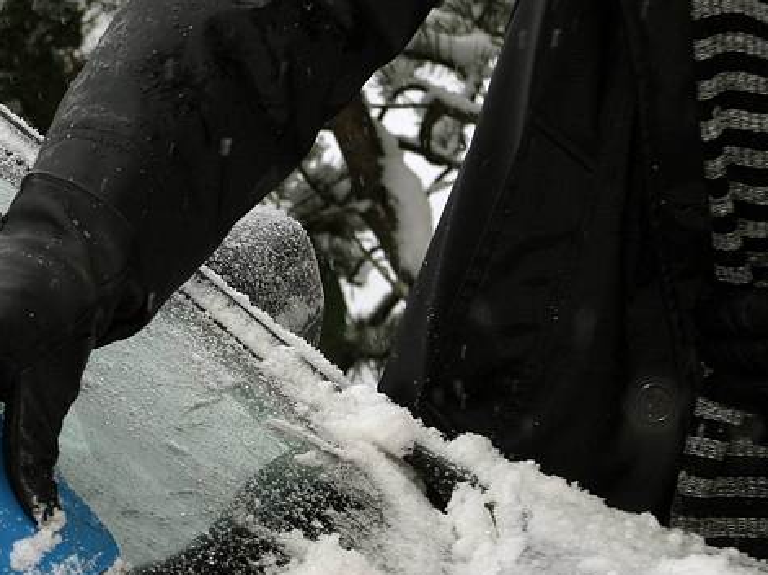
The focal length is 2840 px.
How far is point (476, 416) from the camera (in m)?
1.889
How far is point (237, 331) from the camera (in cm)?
191.5
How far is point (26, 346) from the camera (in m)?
1.608
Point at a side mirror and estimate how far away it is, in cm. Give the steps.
Location: (273, 269)
Edges: (240, 219), (317, 339)
Size in the image = √((317 − 240)² + (339 − 219)²) = 143 px
Real size ≈ 10.4 cm
Depth = focal length × real size / size in the image = 2840 × 10.4 / 143 = 206.5 cm
